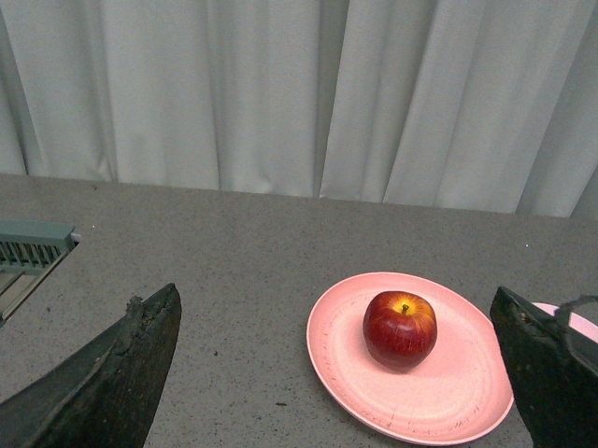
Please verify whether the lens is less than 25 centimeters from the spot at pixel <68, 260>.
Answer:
No.
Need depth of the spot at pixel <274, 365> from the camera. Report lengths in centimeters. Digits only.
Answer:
41.4
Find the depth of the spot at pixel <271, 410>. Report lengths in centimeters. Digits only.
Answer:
37.0
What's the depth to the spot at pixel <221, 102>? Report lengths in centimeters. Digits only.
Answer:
67.3
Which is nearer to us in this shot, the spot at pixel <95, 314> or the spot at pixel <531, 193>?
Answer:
spot at pixel <95, 314>
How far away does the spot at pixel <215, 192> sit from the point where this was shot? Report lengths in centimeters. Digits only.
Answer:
75.5
